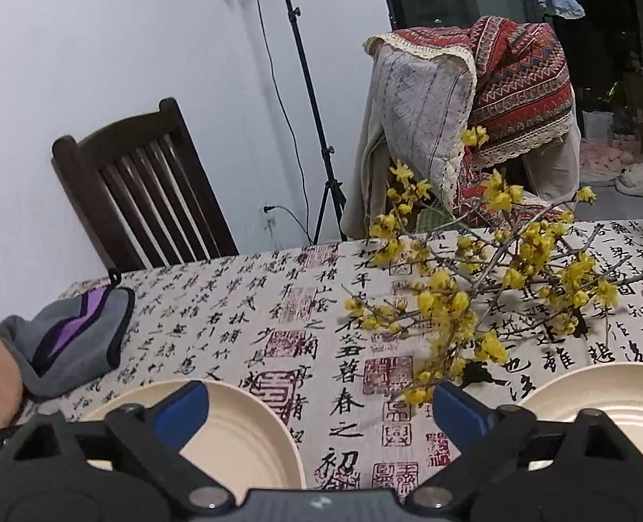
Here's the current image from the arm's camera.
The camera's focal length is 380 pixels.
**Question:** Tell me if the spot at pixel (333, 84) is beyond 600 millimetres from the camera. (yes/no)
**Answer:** Yes

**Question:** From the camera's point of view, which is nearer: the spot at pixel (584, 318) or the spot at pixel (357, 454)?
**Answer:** The spot at pixel (357, 454)

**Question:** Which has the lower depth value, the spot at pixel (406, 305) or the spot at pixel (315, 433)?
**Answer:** The spot at pixel (315, 433)

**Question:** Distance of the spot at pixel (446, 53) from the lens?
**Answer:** 648 millimetres

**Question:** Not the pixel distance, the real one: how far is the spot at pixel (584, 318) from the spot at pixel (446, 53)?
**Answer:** 607 millimetres

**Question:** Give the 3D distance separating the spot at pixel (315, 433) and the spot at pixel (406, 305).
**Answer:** 142 millimetres

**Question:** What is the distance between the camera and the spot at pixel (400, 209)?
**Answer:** 365 millimetres

